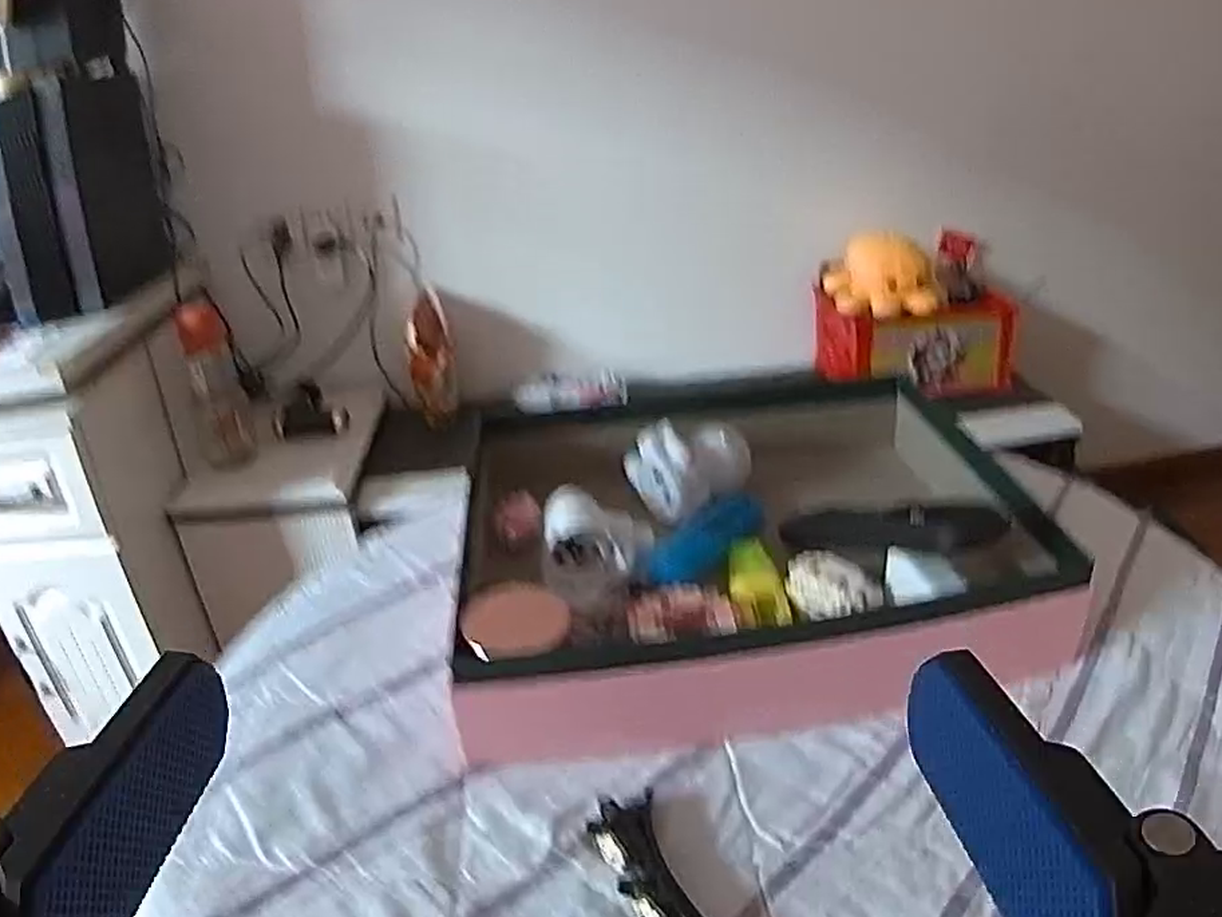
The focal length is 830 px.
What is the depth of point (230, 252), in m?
1.373
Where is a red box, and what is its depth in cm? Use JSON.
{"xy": [954, 351], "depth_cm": 129.2}
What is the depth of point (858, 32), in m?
1.284
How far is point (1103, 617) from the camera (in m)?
0.343
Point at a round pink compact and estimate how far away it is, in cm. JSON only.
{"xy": [515, 616], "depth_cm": 32.7}
